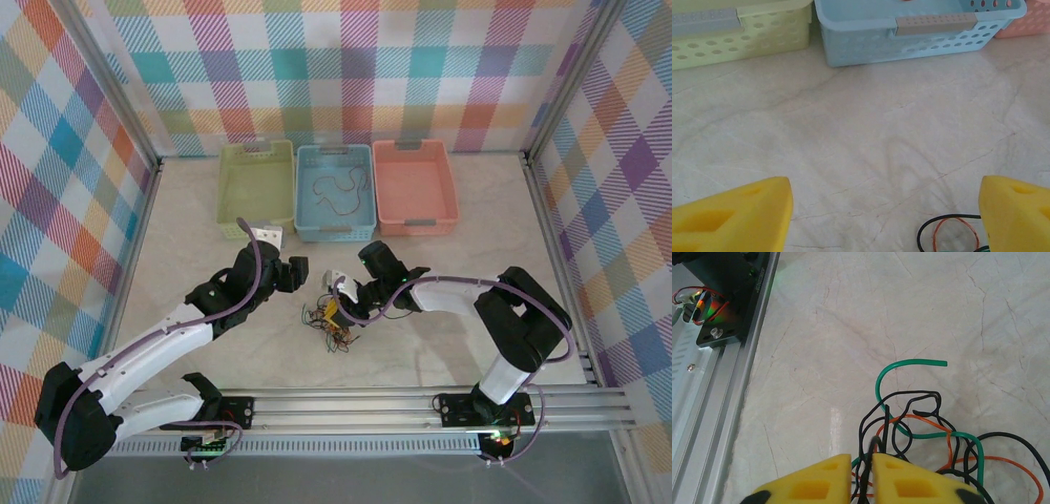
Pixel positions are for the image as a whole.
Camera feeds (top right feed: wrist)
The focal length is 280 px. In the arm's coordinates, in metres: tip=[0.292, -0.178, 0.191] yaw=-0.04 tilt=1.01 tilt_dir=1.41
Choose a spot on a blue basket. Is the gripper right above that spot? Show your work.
Blue basket: at (945, 44)
Where the gripper would land: (844, 229)
Gap right in the picture ≈ 0.096 m
Gap up in the picture ≈ 0.181 m
Picture right, in the arm's axes = (cos(yaw), sin(yaw)) = (cos(-0.04), sin(-0.04)) = (0.999, -0.040)
Picture up, in the arm's axes = (-sin(yaw), cos(yaw)) = (0.040, 0.999)
Move = gap right × picture right + gap up × picture up = 0.096 × (0.999, -0.040) + 0.181 × (0.040, 0.999) = (0.103, 0.177) m
Goal = tip + move = (0.292, -0.178) + (0.103, 0.177) = (0.395, -0.001) m
Length of the move = √(0.103² + 0.177²) = 0.205 m
Lined up (within 0.02 m)? 0.205 ≥ 0.02, so no
